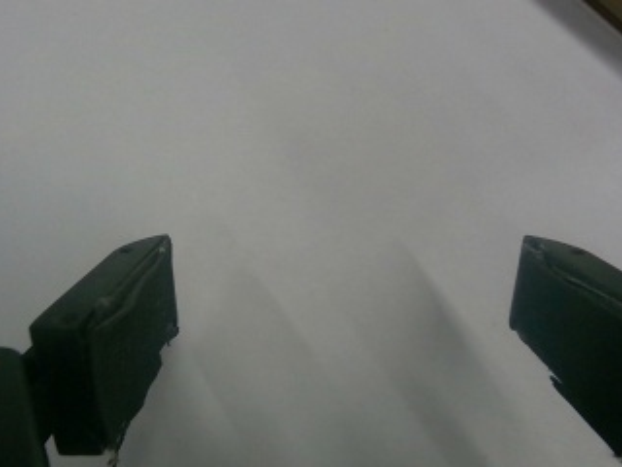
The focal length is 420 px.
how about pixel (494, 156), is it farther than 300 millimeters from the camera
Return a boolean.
false
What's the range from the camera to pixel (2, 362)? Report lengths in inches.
2 inches
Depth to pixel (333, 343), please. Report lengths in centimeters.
12 centimeters
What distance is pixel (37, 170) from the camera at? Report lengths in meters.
0.12 meters
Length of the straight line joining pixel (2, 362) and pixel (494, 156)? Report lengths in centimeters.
15 centimeters
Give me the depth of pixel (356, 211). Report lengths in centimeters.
13 centimeters
